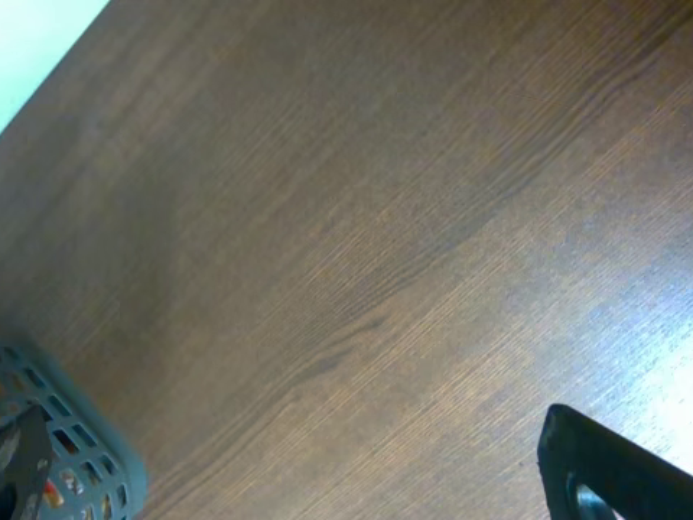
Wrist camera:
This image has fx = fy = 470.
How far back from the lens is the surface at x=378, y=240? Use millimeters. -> ~397 mm.
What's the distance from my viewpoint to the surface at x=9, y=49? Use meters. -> ~0.419 m.
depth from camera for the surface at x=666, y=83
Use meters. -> ~0.369 m.
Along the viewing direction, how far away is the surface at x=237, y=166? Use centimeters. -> ~42.3 cm.
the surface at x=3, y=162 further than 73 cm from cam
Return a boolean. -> False
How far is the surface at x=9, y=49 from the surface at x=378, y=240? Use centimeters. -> ~39.9 cm.
